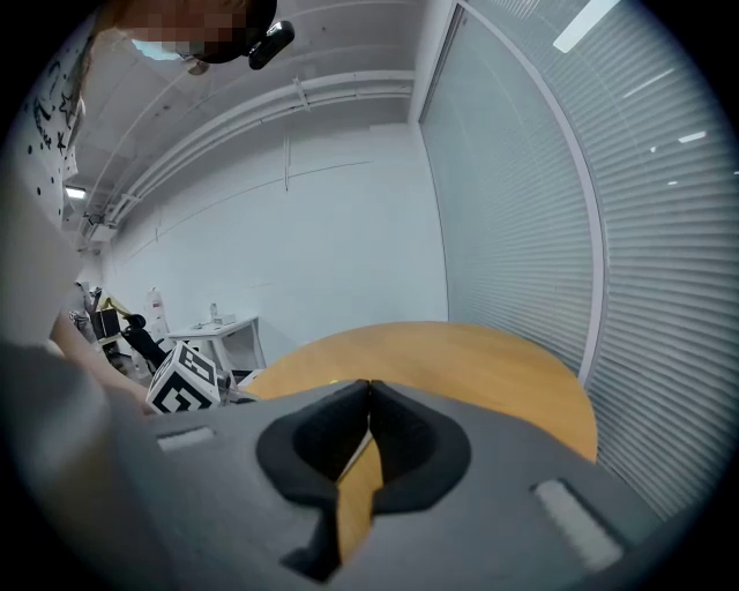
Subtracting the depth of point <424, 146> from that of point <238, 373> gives 0.5 m.
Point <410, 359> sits 0.6 m from the camera.
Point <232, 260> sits 1.7 m from the camera.
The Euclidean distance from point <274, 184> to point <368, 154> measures 1.1 m.
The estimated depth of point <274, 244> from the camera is 1.6 m.
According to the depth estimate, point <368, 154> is 1.5 m from the camera.
